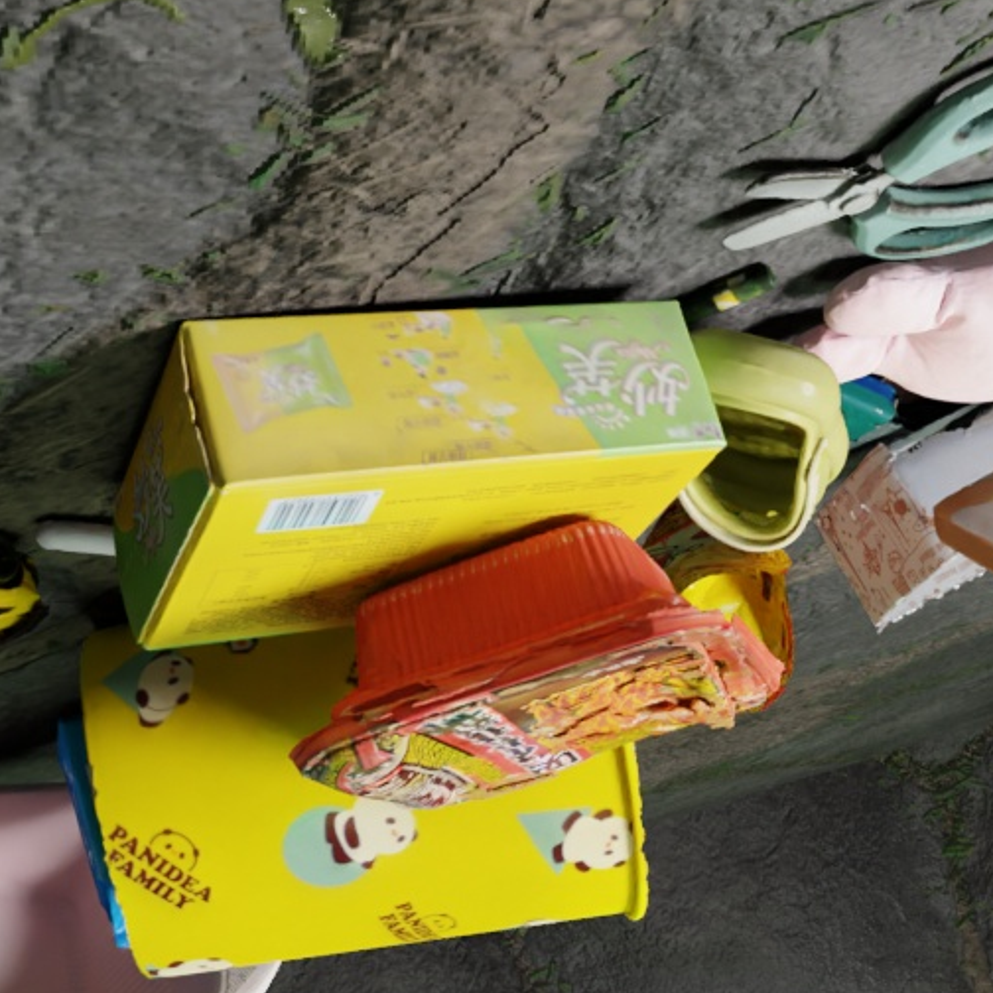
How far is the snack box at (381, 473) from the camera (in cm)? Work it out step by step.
Edges: (115, 500), (724, 438)
Actual span ≈ 24.7 cm
Apparent span = √((724 − 115)² + (500 − 438)²) = 612 px
Focal length ≈ 1810 px
Distance from the camera = focal length × actual span / apparent span = 1810 × 24.7 / 612 = 73.1 cm
